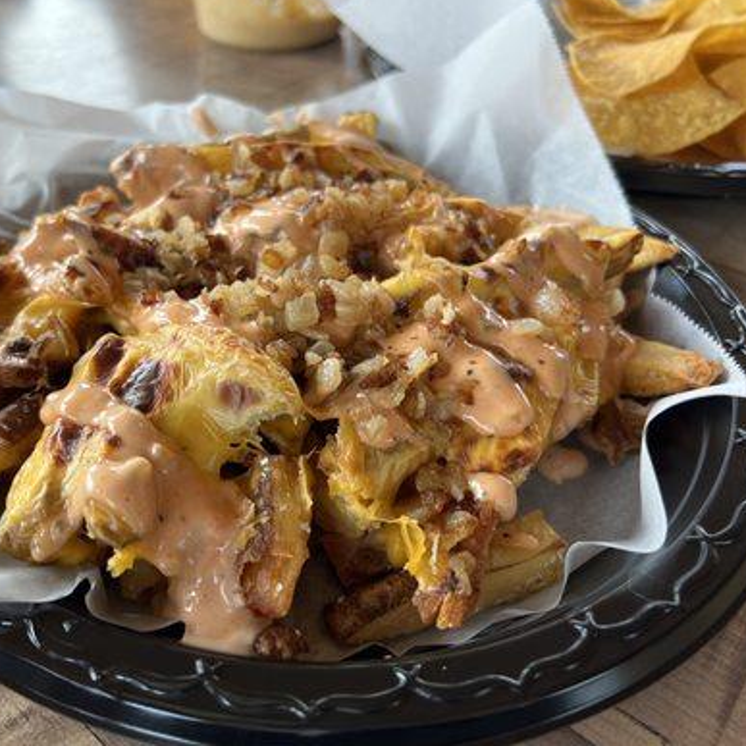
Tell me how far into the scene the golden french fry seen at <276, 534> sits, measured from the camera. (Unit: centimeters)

31.0 cm.

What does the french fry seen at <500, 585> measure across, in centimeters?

1.6 cm.

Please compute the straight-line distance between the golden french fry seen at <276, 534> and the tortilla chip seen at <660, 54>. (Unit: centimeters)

25.3 cm.

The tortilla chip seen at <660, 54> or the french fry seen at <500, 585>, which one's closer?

The french fry.

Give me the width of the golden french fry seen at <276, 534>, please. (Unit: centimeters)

1.1 cm.

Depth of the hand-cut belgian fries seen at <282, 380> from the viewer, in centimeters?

32.1 cm.

